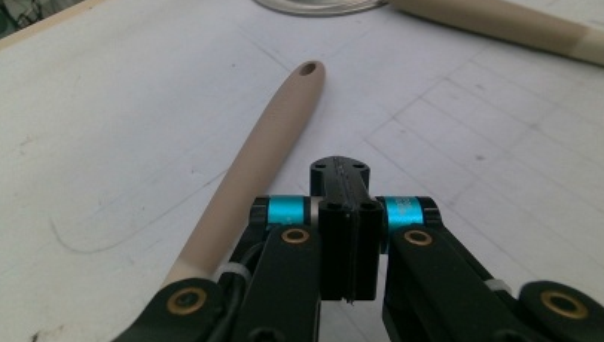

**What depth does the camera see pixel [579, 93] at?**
Roughly 15.1 centimeters

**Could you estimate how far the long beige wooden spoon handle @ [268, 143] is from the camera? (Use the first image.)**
Roughly 14.8 centimeters

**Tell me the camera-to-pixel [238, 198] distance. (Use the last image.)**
Roughly 13.2 centimeters

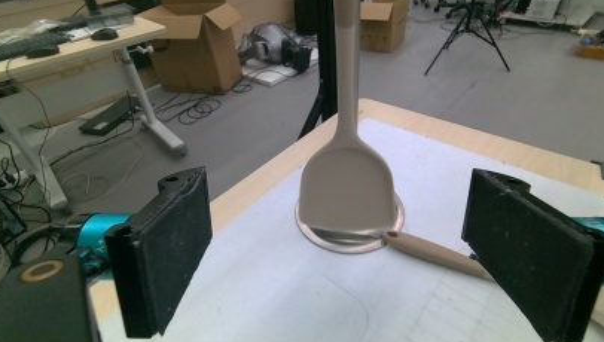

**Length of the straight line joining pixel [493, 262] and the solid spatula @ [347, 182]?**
Roughly 23.1 centimeters

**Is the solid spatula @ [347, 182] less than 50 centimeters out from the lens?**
Yes

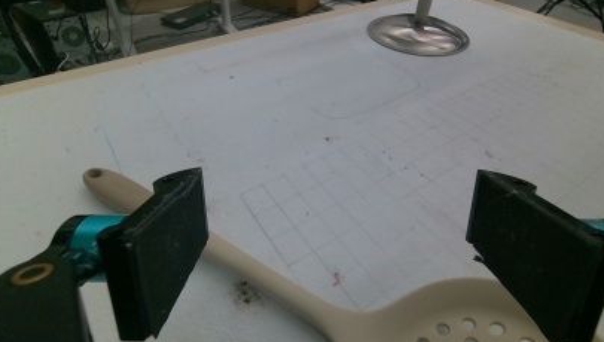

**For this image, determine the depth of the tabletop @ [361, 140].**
Roughly 29.9 centimeters

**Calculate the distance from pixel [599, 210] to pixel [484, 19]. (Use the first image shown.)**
Roughly 11.2 centimeters

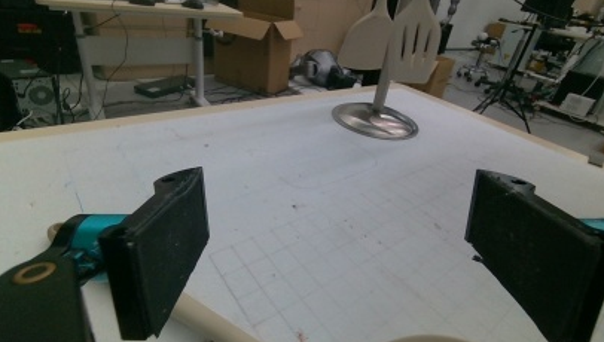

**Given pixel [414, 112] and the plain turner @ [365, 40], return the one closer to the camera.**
The plain turner @ [365, 40]

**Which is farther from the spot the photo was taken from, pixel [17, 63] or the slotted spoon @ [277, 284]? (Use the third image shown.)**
Pixel [17, 63]

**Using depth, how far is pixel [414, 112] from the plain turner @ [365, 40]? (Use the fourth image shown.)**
Roughly 22.7 centimeters

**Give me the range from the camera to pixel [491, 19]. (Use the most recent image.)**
Roughly 367.3 centimeters

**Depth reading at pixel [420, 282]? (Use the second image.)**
Roughly 35.7 centimeters

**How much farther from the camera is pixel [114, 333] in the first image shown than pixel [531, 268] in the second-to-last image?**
4.9 centimeters

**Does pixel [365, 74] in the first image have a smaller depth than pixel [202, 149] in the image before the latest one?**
Yes

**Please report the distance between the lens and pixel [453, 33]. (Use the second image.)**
Roughly 231.9 centimeters

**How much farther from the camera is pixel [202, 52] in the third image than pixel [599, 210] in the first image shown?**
30.4 centimeters

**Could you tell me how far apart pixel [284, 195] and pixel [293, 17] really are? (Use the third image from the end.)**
Roughly 305.1 centimeters

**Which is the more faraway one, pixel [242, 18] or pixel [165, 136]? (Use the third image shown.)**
Pixel [242, 18]

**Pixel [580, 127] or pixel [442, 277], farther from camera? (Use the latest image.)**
Pixel [580, 127]

